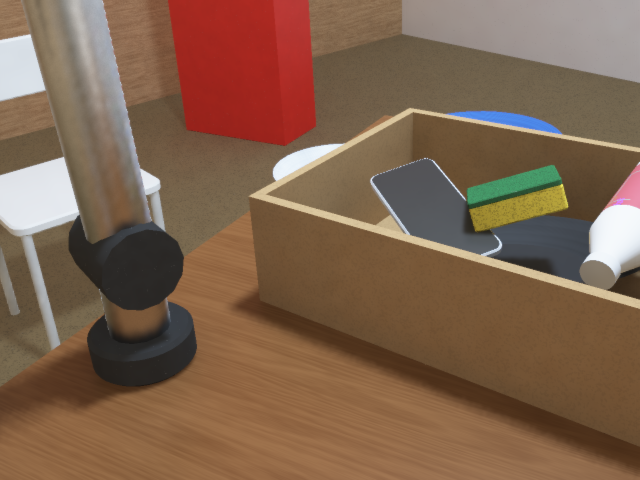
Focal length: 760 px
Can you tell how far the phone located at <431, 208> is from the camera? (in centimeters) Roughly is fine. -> Roughly 75 cm from the viewpoint.
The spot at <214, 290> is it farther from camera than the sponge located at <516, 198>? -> Yes
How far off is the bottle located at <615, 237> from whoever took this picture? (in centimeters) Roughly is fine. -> I'd say 64 cm.
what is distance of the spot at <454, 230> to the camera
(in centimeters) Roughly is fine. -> About 73 cm.
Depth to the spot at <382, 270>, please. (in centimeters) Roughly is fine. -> Roughly 67 cm from the viewpoint.
